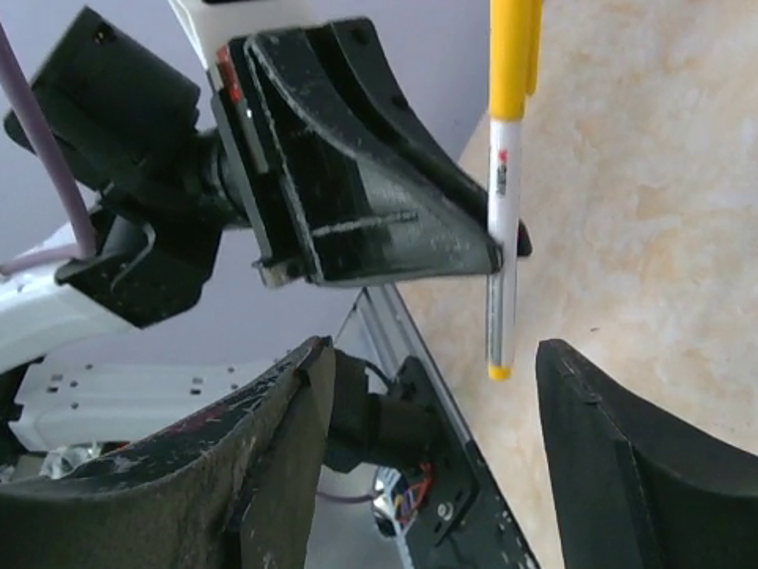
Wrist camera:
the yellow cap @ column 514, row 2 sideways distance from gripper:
20 millimeters right.
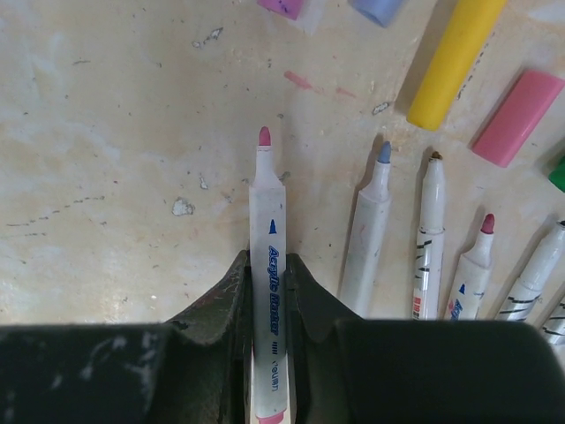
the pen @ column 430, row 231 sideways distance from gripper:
60 millimeters right.
